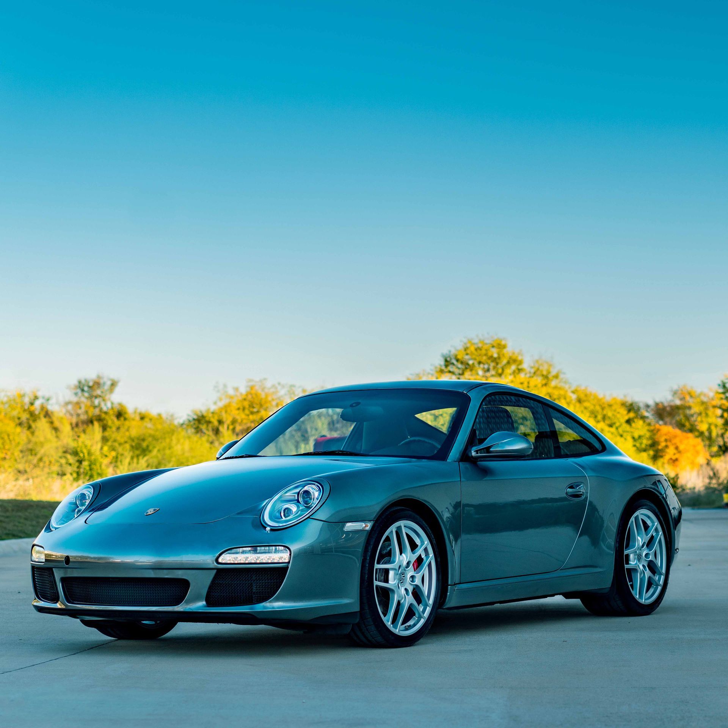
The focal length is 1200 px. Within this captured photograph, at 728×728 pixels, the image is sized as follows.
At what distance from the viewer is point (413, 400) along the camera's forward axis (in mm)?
7383

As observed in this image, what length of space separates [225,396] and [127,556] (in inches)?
1809

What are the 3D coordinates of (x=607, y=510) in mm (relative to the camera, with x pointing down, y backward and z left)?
(958, -7836, -1590)

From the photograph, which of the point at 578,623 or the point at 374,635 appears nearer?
the point at 374,635

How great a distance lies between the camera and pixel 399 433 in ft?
23.5

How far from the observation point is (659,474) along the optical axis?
8398 millimetres

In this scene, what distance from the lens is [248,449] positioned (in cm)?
751

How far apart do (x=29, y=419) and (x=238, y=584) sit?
120ft

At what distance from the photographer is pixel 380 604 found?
20.3 ft

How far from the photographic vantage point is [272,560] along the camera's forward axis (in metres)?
5.78

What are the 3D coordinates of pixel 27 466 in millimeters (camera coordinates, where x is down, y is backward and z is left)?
(2559, -29797, 8366)

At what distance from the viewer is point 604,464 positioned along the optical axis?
26.3 ft

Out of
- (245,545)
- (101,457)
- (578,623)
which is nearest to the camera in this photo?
(245,545)

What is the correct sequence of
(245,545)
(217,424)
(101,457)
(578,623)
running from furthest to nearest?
1. (217,424)
2. (101,457)
3. (578,623)
4. (245,545)

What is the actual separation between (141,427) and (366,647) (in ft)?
94.6

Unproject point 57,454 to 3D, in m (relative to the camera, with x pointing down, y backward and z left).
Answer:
(2.29, -30.42, 7.79)

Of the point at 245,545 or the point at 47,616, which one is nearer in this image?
the point at 245,545

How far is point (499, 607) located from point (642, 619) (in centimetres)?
118

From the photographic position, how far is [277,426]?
7.71m

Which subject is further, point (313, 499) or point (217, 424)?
point (217, 424)

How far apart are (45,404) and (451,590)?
132 feet

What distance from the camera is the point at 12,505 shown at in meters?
20.2

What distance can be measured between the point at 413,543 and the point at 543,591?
1234 mm
